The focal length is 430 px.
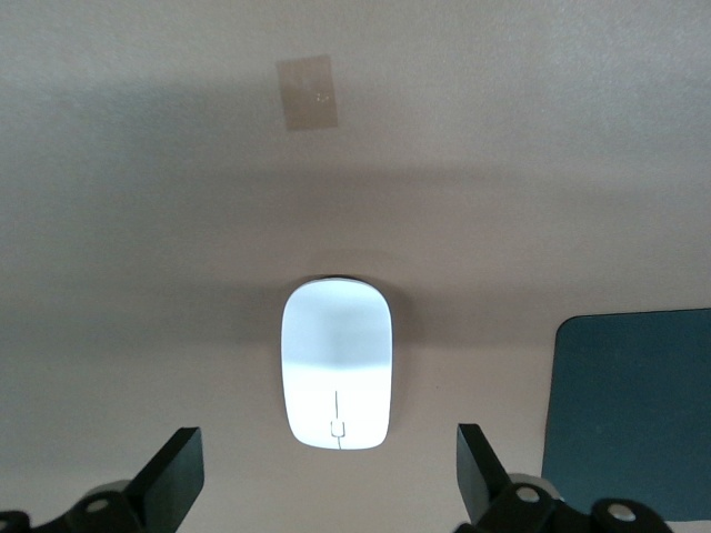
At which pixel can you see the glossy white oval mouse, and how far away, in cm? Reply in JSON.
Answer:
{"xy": [337, 364], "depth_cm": 23.3}

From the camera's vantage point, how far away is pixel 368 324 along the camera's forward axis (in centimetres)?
22.7

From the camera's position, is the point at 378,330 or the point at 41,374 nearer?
the point at 378,330

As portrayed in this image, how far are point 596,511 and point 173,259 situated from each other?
210 mm

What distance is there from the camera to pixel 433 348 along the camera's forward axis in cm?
24.3

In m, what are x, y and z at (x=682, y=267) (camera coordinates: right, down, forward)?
(0.165, -0.002, 0.217)

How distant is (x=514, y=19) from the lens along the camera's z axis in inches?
7.00

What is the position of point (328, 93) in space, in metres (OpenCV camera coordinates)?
(-0.014, -0.080, 0.192)

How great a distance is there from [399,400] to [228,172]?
0.16 metres

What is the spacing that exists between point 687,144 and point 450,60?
115 mm

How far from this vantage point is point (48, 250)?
0.749 ft

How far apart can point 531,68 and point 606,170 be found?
60 millimetres

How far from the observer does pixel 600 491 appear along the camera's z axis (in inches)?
11.00

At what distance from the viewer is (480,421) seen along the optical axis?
10.31 inches

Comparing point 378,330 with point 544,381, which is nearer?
point 378,330

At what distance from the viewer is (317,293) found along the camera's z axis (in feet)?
0.74

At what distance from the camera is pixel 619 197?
20.5 centimetres

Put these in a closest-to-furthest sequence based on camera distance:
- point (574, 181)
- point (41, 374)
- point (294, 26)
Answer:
1. point (294, 26)
2. point (574, 181)
3. point (41, 374)
